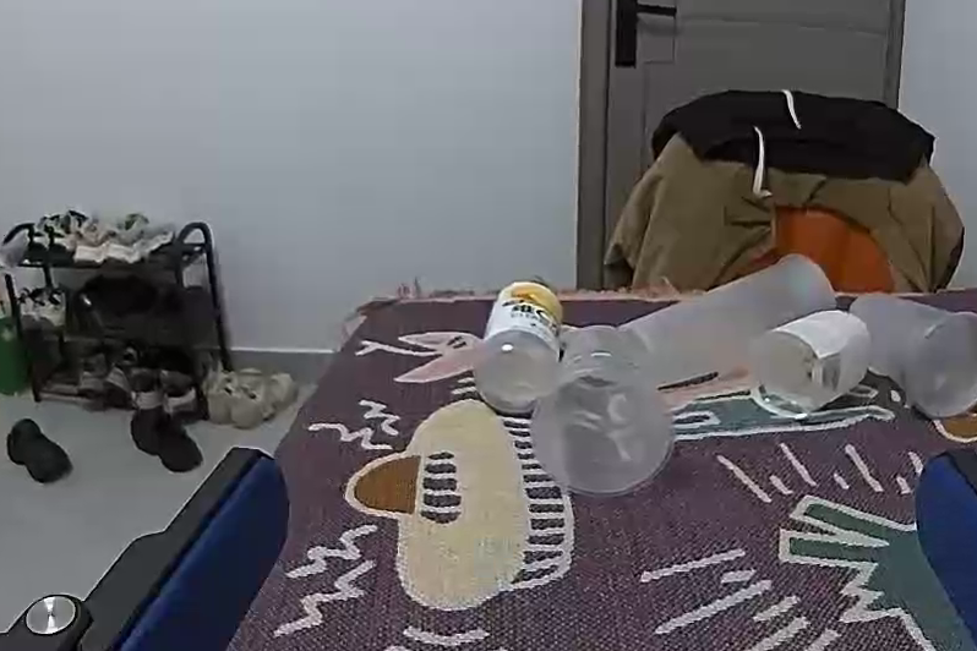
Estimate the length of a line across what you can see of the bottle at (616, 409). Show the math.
Physical size ≈ 7.9 cm
Edges: (536, 409), (666, 409)
Apparent size = 666 - 536 = 130 px
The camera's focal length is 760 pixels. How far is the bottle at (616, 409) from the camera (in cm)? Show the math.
Distance = focal length × physical size / apparent size = 760 × 7.9 / 130 = 46.2 cm
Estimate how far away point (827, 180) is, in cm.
129.8
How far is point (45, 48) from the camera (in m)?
1.696
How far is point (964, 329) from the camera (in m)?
0.537
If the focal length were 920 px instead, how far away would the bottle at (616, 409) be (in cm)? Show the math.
Distance = focal length × physical size / apparent size = 920 × 7.9 / 130 = 55.9 cm
